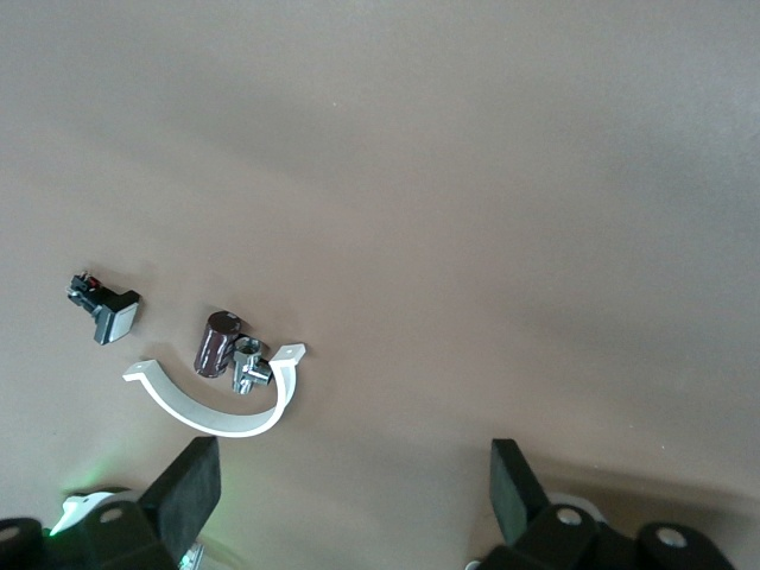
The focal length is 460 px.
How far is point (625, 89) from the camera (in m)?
0.272
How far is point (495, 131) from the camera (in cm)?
29.7
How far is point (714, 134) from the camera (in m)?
0.274
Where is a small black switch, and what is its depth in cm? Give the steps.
Pixel: (107, 315)
Endpoints: (70, 300), (132, 323)
Size in the image = √((132 - 70)² + (323 - 300)²) = 66 px
True size ≈ 6.0 cm
Distance = focal length × true size / size in the image = 460 × 6.0 / 66 = 41.8 cm
